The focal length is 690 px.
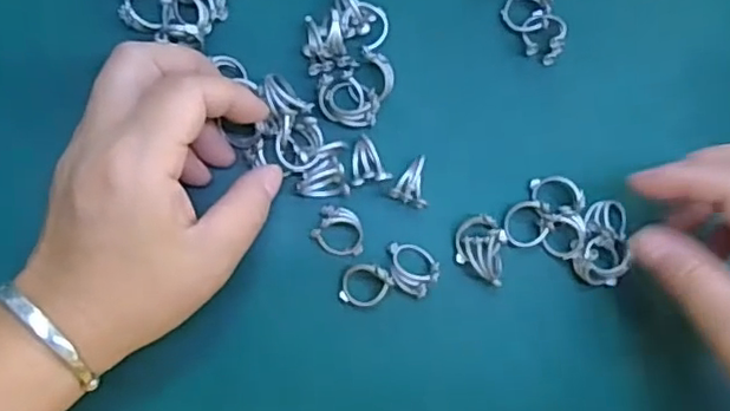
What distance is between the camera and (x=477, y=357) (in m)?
0.323

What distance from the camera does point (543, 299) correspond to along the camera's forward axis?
0.328 metres

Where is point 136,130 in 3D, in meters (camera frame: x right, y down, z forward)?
(-0.081, -0.027, 0.245)

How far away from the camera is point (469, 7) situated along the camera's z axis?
0.333 meters

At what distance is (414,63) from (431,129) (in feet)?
0.106

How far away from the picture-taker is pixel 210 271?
0.855 ft

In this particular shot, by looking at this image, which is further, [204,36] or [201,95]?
[204,36]

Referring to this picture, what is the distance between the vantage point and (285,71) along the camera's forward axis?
0.314 metres

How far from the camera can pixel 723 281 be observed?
0.273m

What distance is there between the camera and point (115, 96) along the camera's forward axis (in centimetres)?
25.4

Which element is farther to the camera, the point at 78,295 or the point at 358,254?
the point at 358,254

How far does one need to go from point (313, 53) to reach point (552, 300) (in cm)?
16.1

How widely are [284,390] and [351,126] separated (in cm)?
12.1

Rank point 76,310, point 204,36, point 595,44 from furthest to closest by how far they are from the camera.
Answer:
point 595,44 > point 204,36 > point 76,310

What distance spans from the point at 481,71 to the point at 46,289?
0.699 feet

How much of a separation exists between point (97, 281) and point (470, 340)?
0.169 m

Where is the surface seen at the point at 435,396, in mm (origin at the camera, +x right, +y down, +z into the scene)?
(32, 88, 318)

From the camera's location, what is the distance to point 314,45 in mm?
315

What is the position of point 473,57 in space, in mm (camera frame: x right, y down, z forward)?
(52, -71, 333)

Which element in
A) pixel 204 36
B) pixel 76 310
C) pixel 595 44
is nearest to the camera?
pixel 76 310

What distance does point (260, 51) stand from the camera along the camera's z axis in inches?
12.35

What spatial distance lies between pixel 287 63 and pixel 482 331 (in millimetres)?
154

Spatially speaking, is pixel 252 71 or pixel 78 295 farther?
pixel 252 71
